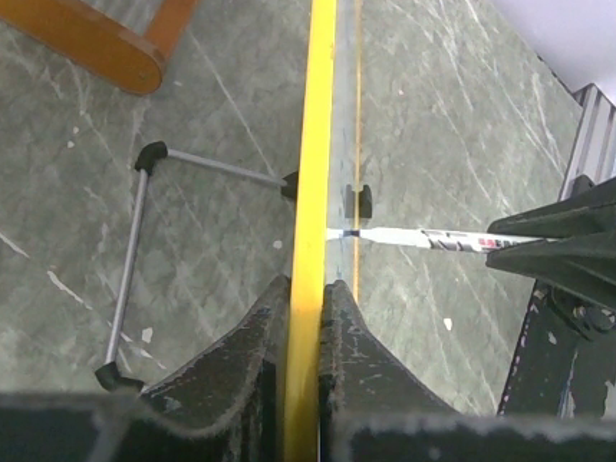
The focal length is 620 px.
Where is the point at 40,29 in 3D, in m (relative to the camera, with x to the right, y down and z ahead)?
(-0.156, -0.118, 0.366)

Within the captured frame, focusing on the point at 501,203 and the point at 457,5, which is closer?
the point at 501,203

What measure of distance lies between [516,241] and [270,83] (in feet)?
0.79

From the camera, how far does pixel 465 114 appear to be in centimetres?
61.0

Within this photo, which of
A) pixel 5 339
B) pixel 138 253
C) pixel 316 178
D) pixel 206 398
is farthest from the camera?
pixel 138 253

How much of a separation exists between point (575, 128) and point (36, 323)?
0.64 meters

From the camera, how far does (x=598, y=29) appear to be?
752 millimetres

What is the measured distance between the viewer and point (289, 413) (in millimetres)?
89

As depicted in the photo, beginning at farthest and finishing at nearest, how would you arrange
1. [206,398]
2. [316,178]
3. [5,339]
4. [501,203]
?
[501,203] > [5,339] > [316,178] > [206,398]

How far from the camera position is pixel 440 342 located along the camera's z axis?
475mm

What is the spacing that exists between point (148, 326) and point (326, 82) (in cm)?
24.4

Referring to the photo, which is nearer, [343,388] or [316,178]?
[343,388]

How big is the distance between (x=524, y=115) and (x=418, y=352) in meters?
0.34

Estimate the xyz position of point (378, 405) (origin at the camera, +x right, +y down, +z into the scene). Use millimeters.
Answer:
(9, 21, 76)

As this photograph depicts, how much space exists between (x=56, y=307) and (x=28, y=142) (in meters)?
0.10

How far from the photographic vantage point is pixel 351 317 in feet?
0.37

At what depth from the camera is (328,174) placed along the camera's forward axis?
0.13m

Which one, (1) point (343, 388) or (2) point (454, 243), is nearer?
(1) point (343, 388)

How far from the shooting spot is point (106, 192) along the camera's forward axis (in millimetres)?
366

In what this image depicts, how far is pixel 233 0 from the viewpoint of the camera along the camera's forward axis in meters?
0.48

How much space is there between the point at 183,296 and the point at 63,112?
5.08 inches

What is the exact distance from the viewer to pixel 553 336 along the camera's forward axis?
0.55 metres

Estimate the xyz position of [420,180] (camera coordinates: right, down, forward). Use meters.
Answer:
(0.097, -0.044, 0.532)
